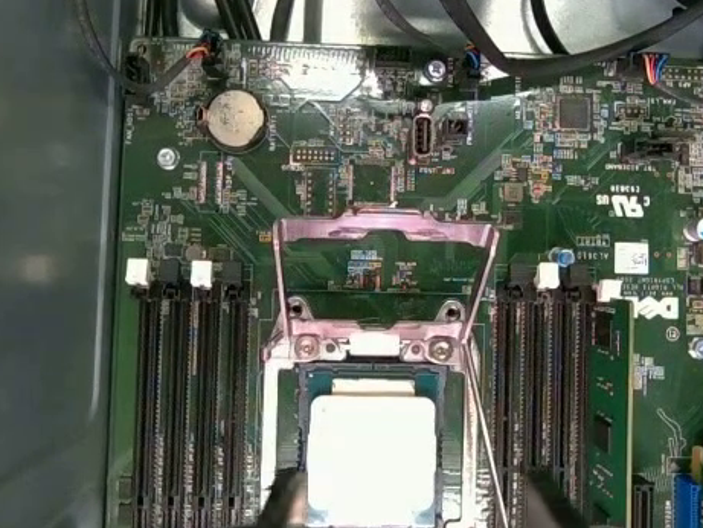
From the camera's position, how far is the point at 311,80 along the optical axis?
217 mm

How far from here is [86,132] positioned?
0.632 ft

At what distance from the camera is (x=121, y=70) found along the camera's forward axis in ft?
0.69

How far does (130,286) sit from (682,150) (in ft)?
0.66

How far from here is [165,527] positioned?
0.700 ft

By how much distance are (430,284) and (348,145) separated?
0.06 meters

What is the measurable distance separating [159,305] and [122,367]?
0.03m

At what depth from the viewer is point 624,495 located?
18.8 cm

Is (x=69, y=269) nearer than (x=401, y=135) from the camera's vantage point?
Yes

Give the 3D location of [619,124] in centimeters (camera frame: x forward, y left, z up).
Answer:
(21.8, -10.0, 5.2)

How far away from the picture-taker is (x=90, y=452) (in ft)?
0.67

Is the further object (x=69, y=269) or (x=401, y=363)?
(x=401, y=363)

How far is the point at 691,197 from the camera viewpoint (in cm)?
21.9

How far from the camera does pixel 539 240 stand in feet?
0.71

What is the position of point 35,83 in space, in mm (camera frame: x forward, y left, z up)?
(161, 83, 48)

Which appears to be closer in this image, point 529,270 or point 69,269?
point 69,269

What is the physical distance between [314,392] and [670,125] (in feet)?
0.53

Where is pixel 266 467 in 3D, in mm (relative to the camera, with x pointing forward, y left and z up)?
(215, 29, -71)

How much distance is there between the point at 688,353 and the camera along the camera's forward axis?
21.8 centimetres

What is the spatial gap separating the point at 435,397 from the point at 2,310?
0.438 ft

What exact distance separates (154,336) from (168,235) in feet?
0.12
